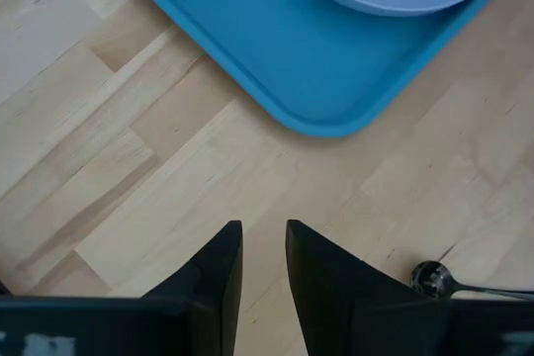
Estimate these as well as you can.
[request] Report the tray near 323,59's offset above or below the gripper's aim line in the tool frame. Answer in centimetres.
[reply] 6.0 centimetres up
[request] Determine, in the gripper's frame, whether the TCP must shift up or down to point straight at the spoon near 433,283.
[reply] down
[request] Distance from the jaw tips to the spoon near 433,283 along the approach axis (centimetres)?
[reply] 12.3 centimetres
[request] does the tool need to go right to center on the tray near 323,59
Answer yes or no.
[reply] yes
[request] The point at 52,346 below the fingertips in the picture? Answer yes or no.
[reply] yes
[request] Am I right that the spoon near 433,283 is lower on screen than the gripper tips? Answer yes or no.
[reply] yes
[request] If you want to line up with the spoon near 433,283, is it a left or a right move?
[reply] right
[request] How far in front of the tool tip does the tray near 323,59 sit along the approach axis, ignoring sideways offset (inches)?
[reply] 9.1 inches
